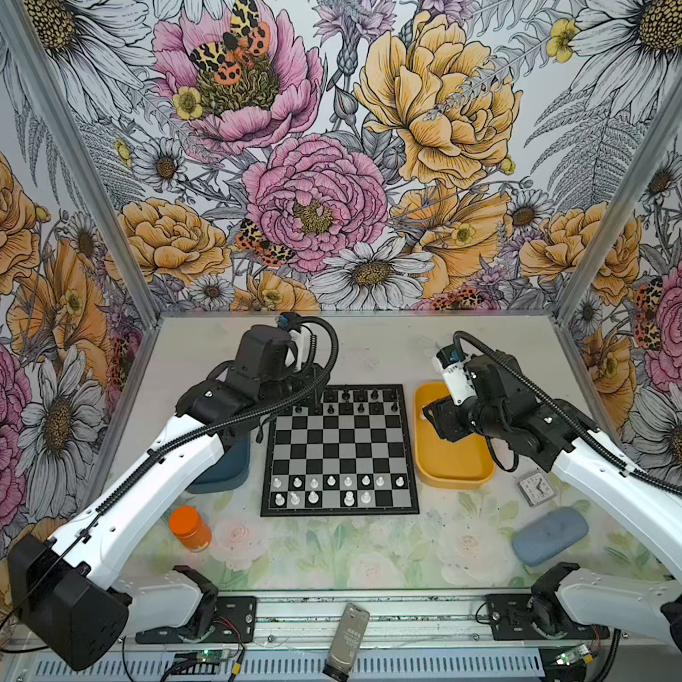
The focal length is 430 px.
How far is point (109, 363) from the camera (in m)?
1.06
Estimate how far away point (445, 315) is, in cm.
127.9
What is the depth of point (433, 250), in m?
1.11
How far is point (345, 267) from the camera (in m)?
1.16
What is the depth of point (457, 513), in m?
0.87
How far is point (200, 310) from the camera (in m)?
1.28
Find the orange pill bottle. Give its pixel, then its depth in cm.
(191, 531), 76.2 cm
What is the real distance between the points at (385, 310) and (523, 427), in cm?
77.2
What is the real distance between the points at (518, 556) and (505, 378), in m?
0.44
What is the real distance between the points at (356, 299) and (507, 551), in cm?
73.3
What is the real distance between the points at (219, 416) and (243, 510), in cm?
45.3
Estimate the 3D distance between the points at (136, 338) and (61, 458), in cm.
41.5
